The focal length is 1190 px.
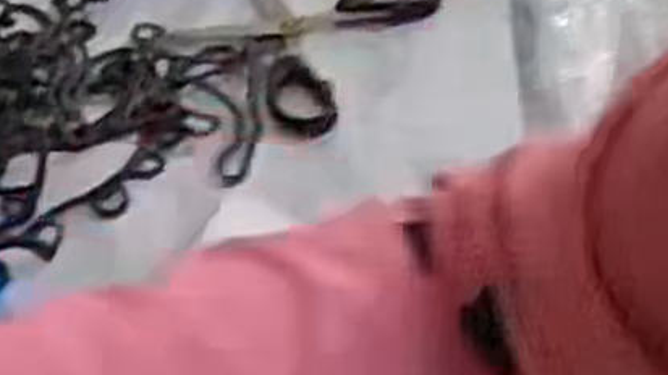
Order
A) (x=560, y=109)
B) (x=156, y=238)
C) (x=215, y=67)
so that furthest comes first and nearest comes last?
(x=560, y=109) > (x=215, y=67) > (x=156, y=238)

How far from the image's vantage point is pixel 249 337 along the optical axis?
313 mm

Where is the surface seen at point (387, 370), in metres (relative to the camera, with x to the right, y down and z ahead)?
(0.014, 0.050, 0.323)

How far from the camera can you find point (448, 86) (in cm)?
55.5

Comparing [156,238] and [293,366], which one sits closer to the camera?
[293,366]

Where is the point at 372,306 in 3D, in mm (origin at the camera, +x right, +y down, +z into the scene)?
(10, 32, 320)

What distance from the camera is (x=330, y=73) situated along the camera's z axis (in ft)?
1.812

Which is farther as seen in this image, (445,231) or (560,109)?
(560,109)

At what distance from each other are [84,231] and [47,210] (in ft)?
0.072

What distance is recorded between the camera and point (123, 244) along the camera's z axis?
1.667 feet

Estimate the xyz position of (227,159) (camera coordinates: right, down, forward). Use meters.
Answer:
(-0.047, -0.013, 0.527)

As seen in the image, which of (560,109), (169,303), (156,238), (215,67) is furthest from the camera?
(560,109)

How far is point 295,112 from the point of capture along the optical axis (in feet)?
1.773

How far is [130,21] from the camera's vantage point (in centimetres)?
58.9

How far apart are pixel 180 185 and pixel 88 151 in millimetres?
54

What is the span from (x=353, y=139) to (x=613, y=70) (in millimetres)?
383

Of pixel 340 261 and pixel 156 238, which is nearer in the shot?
pixel 340 261

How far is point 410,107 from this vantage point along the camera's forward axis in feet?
1.794

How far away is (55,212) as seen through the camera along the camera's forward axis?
0.515 m

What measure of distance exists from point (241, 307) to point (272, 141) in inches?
8.77

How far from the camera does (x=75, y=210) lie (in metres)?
0.514

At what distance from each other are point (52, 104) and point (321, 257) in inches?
10.96
